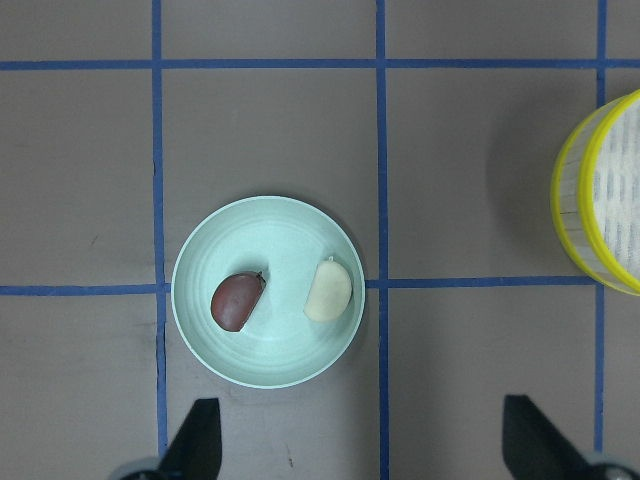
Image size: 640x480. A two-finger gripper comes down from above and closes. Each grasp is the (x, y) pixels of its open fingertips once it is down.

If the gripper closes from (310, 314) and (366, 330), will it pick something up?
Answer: No

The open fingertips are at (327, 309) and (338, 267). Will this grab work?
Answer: No

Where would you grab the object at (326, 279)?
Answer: [[302, 279], [357, 297]]

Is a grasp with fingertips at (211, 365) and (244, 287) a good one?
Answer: No

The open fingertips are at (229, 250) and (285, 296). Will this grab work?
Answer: No

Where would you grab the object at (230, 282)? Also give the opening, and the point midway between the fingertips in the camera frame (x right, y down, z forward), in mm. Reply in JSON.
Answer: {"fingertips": [[212, 280], [265, 309]], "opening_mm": 64, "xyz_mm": [-91, 59, 491]}

